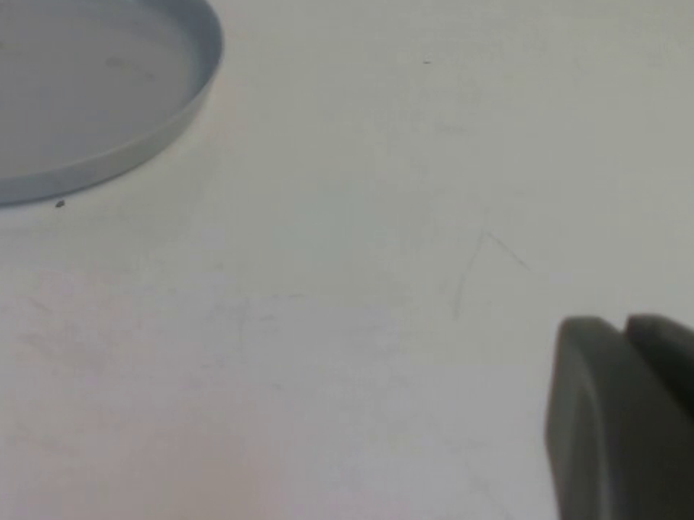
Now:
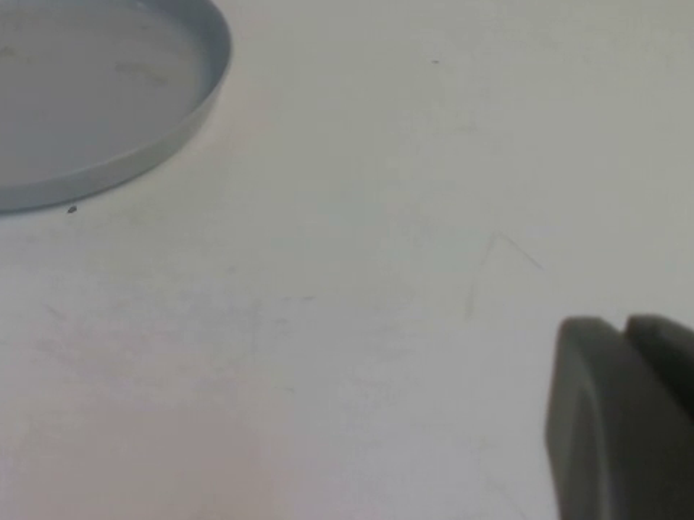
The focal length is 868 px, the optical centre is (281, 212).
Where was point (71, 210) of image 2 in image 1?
[59, 205]
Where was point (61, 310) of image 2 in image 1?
[47, 305]
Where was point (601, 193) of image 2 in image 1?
[590, 194]
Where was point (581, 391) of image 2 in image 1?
on the gripper
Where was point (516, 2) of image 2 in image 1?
[508, 3]
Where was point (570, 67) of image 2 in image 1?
[560, 69]
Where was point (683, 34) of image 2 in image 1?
[673, 37]
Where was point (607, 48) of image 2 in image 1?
[598, 51]
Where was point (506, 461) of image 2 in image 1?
[492, 460]
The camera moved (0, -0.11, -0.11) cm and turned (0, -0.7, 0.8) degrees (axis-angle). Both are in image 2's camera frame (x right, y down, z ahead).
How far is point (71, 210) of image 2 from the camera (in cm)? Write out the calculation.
Same point in image 1: (59, 205)
Lens distortion: small
Corrected for the turn = (59, 205) rotated by (0, 0.7, -0.8) degrees = (70, 208)
Parallax in y = 208 - 210 = -2 px, too small to triangulate
Depth ≈ 33.9 cm
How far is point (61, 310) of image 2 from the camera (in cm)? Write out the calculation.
Same point in image 1: (47, 305)
Lens distortion: small
Corrected for the turn = (47, 305) rotated by (0, 0.7, -0.8) degrees = (60, 308)
Parallax in y = 308 - 310 = -2 px, too small to triangulate
Depth ≈ 30.0 cm
